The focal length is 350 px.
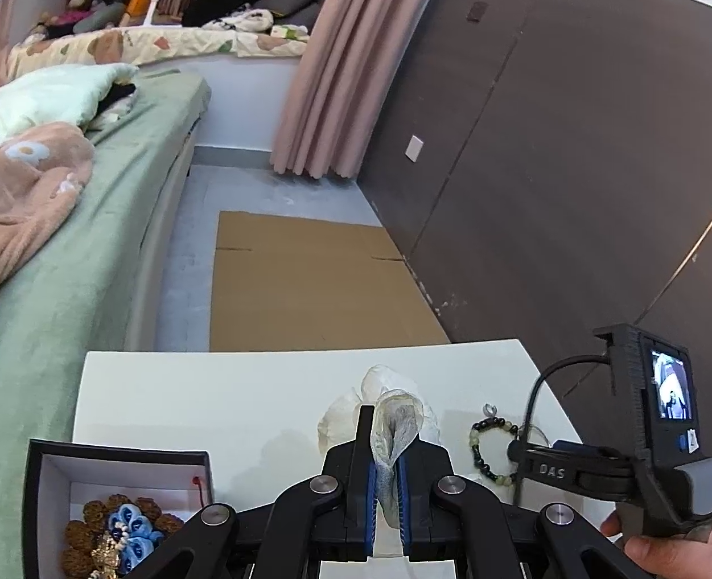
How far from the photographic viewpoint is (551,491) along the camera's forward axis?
229 mm

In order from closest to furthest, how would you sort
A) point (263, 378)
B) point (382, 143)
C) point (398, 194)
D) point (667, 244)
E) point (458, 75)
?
1. point (263, 378)
2. point (667, 244)
3. point (458, 75)
4. point (398, 194)
5. point (382, 143)

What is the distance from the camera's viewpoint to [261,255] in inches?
42.36

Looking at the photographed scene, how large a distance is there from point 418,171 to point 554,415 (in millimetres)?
1083

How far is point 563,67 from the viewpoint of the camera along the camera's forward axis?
0.63 metres

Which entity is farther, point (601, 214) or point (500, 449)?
point (601, 214)

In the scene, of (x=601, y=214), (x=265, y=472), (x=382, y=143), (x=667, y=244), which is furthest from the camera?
(x=382, y=143)

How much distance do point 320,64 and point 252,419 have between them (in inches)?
54.27

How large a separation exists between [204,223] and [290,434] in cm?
108.0

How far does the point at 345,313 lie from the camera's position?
3.232ft

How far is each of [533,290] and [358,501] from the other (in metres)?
0.79

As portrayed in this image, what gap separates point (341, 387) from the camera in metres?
0.27

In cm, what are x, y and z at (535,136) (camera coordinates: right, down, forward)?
(43.7, -39.8, 73.9)

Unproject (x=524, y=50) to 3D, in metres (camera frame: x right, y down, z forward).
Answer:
(0.451, -0.698, 0.740)

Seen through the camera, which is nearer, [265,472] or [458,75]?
[265,472]

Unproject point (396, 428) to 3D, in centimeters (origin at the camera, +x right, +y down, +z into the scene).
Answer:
(1.2, 4.2, 10.0)

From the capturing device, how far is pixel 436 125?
1.12 m

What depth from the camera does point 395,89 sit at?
1.40 meters

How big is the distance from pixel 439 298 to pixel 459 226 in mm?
236

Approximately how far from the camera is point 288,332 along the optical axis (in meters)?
0.88

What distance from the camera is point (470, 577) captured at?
0.04 meters

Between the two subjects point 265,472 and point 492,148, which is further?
point 492,148

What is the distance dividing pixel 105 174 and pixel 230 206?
2.826ft
